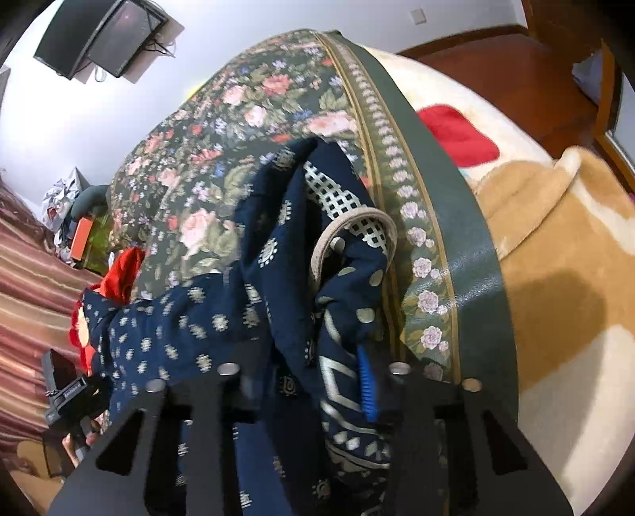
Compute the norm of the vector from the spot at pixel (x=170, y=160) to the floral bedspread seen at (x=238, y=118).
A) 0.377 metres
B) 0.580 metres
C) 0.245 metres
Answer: C
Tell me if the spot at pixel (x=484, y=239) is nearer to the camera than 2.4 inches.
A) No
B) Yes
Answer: A
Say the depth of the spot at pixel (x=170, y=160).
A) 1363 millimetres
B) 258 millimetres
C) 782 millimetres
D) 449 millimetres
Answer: D
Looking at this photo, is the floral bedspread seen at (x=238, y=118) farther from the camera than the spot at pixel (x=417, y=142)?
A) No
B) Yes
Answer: B
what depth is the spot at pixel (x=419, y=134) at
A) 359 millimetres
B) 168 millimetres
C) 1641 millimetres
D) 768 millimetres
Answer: B
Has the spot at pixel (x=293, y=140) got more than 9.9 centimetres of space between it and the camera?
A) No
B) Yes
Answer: B
